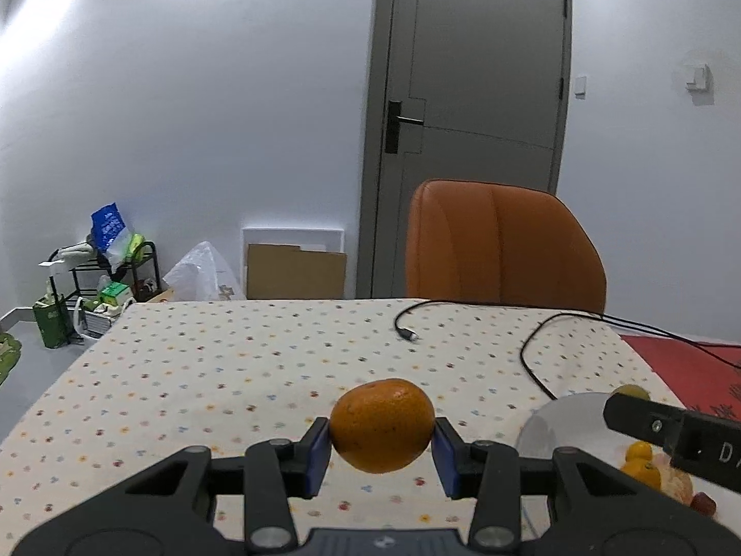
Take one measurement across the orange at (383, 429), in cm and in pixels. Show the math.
Actual size ≈ 3.5 cm
Endpoints: (372, 382), (394, 471)
Size in the image = √((394 − 372)² + (471 − 382)²) = 92 px
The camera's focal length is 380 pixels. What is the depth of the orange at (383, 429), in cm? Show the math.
Distance = focal length × actual size ÷ size in the image = 380 × 3.5 ÷ 92 = 14.5 cm
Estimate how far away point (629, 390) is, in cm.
17.3
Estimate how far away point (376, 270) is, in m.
1.734
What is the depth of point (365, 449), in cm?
13.4
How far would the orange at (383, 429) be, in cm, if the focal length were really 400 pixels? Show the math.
Distance = focal length × actual size ÷ size in the image = 400 × 3.5 ÷ 92 = 15.2 cm
